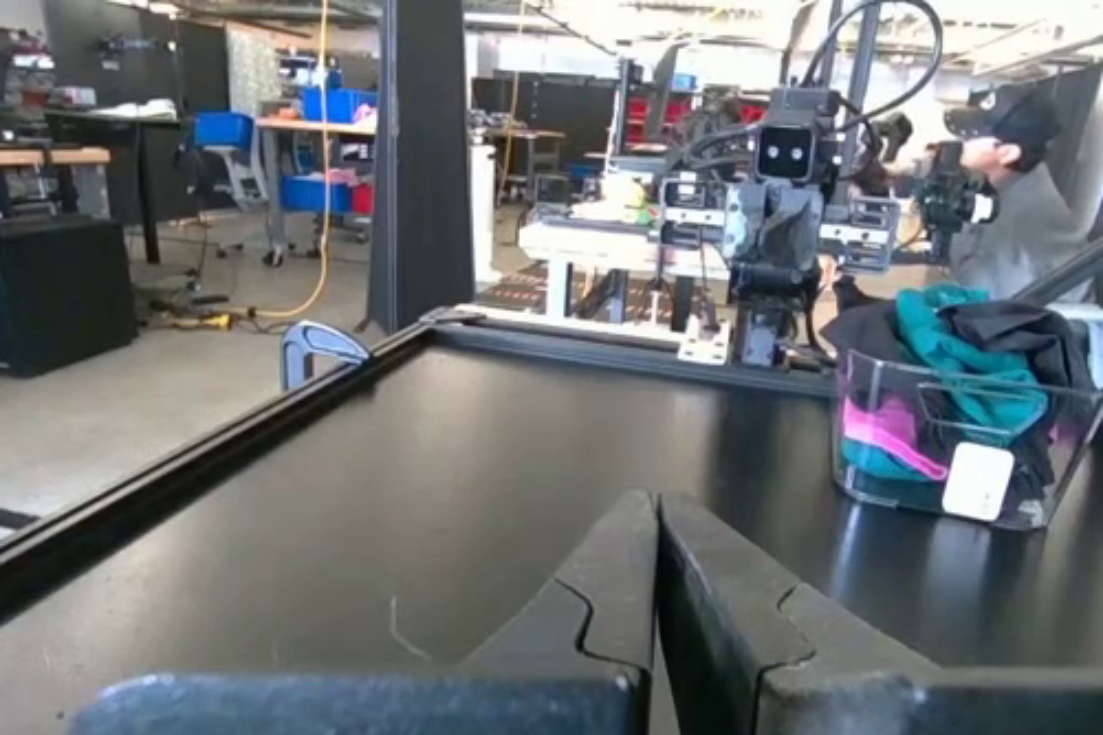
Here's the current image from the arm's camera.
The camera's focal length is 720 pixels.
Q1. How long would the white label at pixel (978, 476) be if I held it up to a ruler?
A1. Maybe 51mm.

